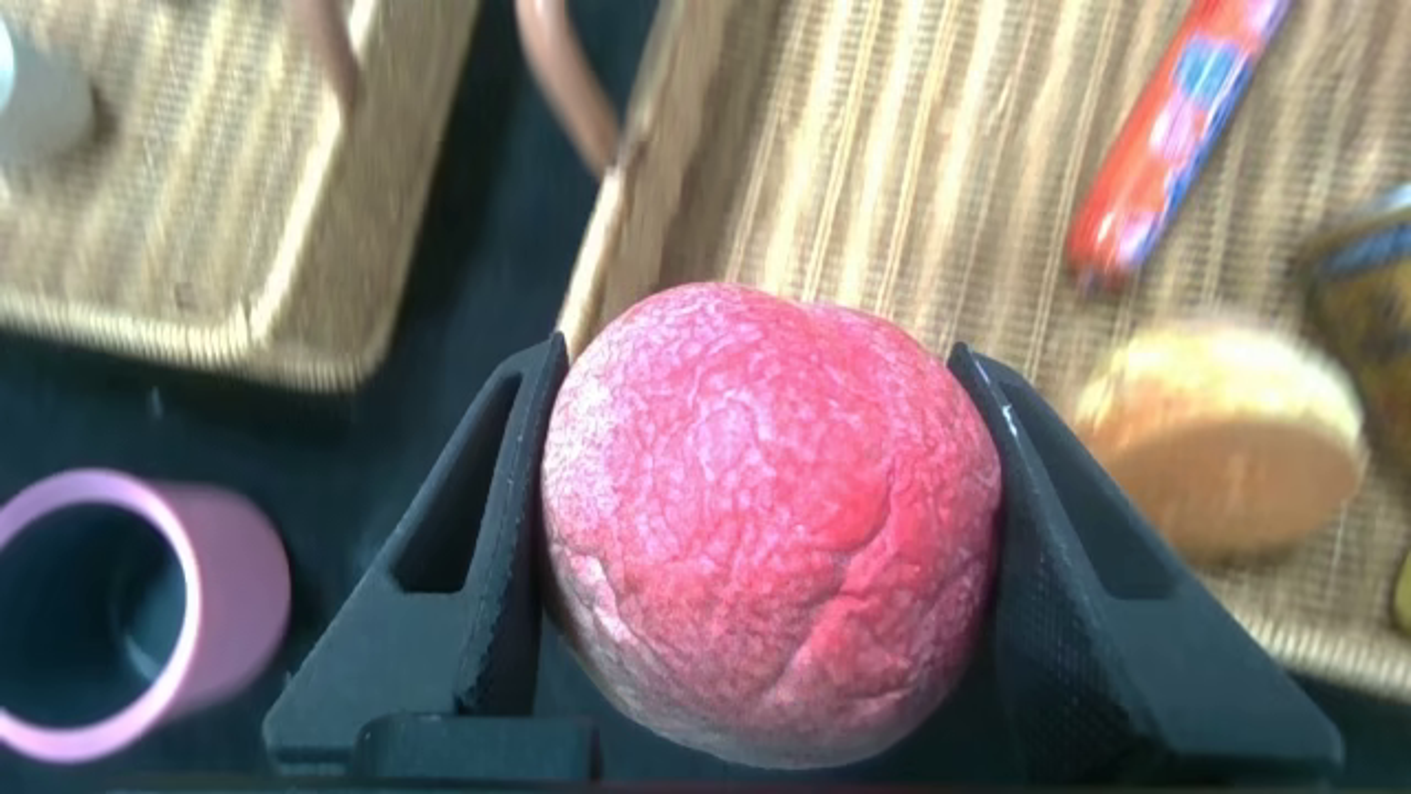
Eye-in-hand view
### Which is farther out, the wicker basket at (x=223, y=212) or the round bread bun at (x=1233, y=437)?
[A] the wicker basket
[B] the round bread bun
[A] the wicker basket

